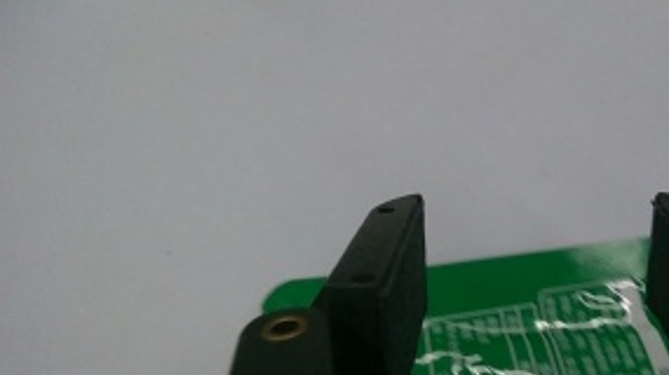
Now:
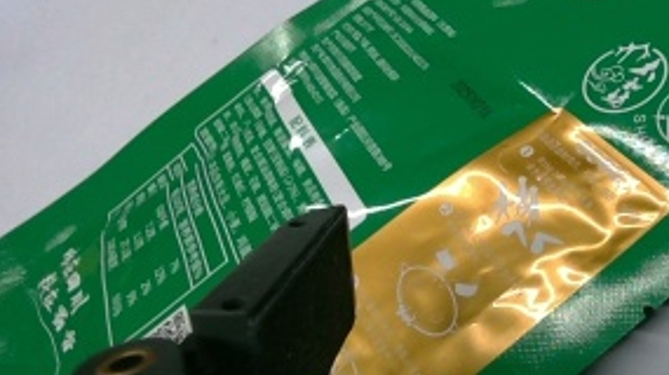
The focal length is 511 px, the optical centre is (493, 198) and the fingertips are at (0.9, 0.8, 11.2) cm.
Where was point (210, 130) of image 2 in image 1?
[557, 303]
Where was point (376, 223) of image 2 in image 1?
out of view
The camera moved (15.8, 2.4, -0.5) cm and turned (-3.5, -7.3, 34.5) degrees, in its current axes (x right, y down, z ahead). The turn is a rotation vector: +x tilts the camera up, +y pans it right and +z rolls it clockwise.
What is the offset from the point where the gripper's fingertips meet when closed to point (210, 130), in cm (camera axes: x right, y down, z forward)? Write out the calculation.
Match in image 1: (557, 303)
Lens distortion: small
Corrected for the turn = (557, 303) rotated by (3.5, 7.3, -34.5) degrees = (661, 200)
Shift in x = 661 - 210 = 451 px
Pixels from centre = 661 - 493 = 168 px
Depth = (focal length * move right - pixels from centre * move ahead) / shift = (511 * 15.8 - 168 * (-0.5)) / 451 = (8073.8 - (-84)) / 451 = 8157.8 / 451 = 18.1 cm
Right of the camera = (x - centre x) * depth / focal length = (210 - 493) * 18.1 / 511 = -10.0 cm
Down from the camera = (y - centre y) * depth / focal length = (130 - 198) * 18.1 / 511 = -2.4 cm
From the fingertips = (right, down, depth) - fingertips = (-10.0, -2.4, 18.1) - (0.9, 0.8, 11.2) = (-10.9, -3.2, 6.9) cm
Between the fingers? no
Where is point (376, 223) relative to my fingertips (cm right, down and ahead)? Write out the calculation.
Match in image 1: out of view, so can't triangulate
Estimated depth: about 13.1 cm
Right of the camera = (x - centre x) * depth / focal length = (376 - 493) * 13.1 / 511 = -3.0 cm
Down from the camera = (y - centre y) * depth / focal length = (223 - 198) * 13.1 / 511 = 0.6 cm
From the fingertips = (right, down, depth) - fingertips = (-3.0, 0.6, 13.1) - (0.9, 0.8, 11.2) = (-3.9, -0.2, 1.9) cm
Between the fingers? no
